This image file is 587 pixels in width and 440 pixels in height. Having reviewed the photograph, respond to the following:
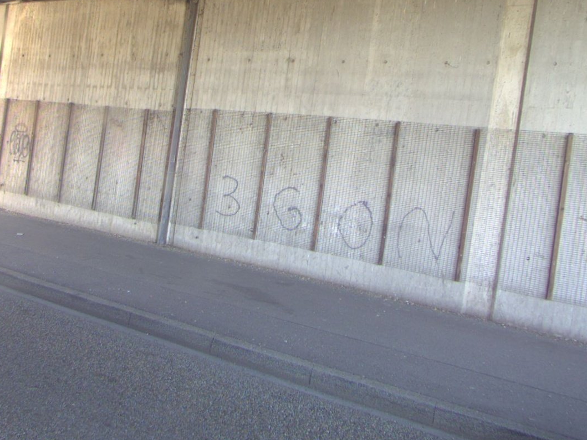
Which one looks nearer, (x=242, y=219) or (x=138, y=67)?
(x=242, y=219)

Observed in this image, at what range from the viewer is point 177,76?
382 inches

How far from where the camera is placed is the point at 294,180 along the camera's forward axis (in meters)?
8.70

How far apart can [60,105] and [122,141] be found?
6.57ft

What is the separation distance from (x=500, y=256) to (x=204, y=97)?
5.31m

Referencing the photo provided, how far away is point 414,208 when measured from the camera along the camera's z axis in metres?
7.93

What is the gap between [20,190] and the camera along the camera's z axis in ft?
37.8

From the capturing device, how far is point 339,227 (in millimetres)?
8379

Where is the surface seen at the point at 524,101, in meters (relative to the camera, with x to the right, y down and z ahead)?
(2.97, -1.50, 7.40)

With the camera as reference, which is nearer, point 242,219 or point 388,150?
point 388,150

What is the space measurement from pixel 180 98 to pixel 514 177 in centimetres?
554

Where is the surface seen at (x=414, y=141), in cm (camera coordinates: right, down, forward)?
(170, -107, 792)

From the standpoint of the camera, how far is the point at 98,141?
10.5 m

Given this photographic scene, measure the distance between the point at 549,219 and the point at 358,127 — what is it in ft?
9.12

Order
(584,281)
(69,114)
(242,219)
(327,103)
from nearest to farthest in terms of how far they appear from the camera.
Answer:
1. (584,281)
2. (327,103)
3. (242,219)
4. (69,114)

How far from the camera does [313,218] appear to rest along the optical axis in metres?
8.56

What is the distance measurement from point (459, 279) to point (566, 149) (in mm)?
2050

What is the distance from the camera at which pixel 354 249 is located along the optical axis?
27.1ft

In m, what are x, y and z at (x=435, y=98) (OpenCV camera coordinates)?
(1.96, -1.64, 7.81)

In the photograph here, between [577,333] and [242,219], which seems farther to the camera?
[242,219]

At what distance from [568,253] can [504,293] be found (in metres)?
0.89

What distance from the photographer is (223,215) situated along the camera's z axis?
928 cm

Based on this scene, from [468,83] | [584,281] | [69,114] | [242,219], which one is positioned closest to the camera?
[584,281]
